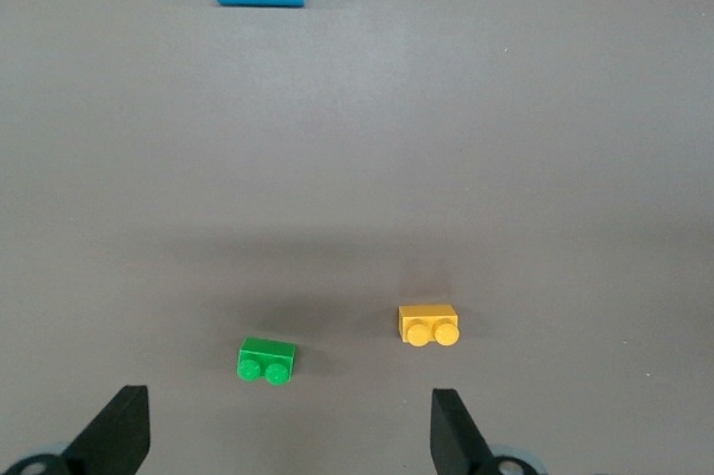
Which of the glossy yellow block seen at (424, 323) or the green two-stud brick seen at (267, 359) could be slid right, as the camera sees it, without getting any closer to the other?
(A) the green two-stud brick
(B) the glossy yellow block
(B)
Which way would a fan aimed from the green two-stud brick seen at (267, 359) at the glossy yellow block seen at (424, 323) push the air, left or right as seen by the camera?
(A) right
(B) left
(A)
